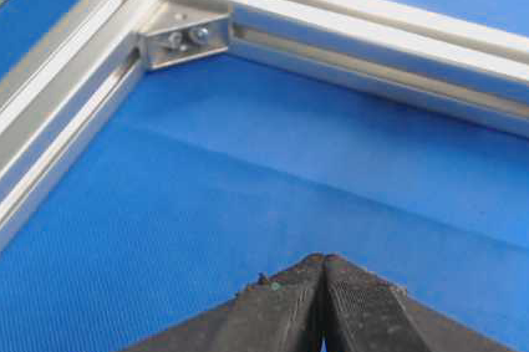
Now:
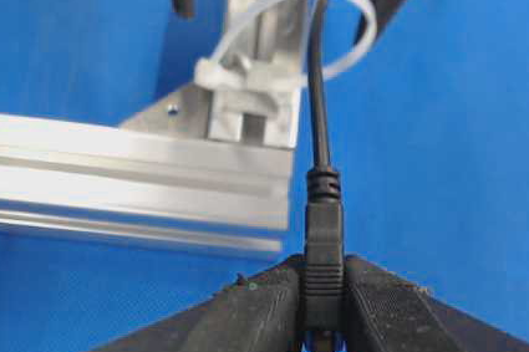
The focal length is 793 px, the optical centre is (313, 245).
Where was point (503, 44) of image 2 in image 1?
out of view
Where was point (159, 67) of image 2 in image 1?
out of view
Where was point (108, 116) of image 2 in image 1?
out of view
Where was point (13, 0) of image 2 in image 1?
out of view
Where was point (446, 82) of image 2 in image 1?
out of view
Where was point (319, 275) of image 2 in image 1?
moved
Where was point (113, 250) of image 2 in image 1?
out of view
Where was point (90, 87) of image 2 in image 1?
out of view
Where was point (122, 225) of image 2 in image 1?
out of view
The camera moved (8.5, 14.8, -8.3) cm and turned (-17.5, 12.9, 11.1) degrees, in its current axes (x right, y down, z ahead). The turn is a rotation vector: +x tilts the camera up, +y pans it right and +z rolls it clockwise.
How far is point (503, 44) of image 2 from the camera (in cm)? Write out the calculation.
Same point in image 1: out of view, so can't triangulate
Estimated depth ≈ 32.8 cm
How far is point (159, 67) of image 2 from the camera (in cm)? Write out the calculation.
Same point in image 1: out of view, so can't triangulate
Estimated depth ≈ 30.0 cm
